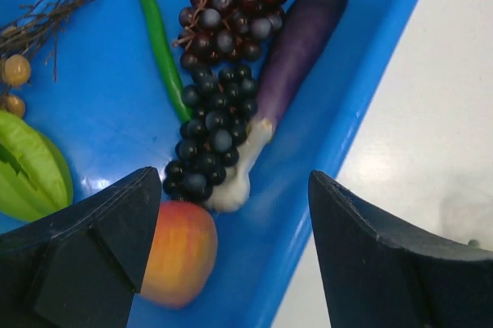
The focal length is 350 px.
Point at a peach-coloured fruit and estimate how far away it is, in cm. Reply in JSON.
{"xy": [179, 254], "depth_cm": 23.9}
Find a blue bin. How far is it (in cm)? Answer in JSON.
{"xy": [97, 112], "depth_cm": 31.6}
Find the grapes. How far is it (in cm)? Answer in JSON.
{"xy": [219, 92], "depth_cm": 29.9}
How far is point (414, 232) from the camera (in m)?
0.08
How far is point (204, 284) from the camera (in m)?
0.26
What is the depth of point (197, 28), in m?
0.32
